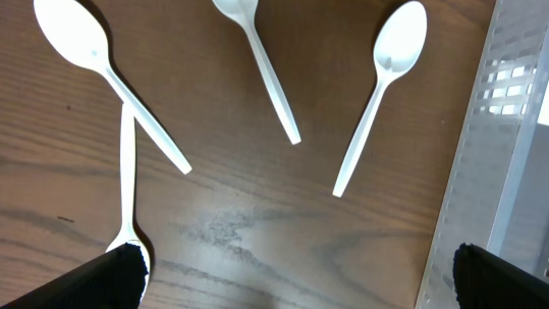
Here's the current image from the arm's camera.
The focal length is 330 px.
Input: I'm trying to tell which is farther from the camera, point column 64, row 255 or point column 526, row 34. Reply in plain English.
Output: Point column 64, row 255, it's more distant.
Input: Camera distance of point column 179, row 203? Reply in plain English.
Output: It's about 281 millimetres away.
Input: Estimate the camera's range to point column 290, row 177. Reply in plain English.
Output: The camera is 280 millimetres from point column 290, row 177.
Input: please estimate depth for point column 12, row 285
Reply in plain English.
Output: Somewhere near 287 millimetres.
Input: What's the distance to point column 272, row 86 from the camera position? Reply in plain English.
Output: Its depth is about 269 millimetres.
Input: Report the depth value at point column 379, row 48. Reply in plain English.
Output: The camera is 263 millimetres from point column 379, row 48.
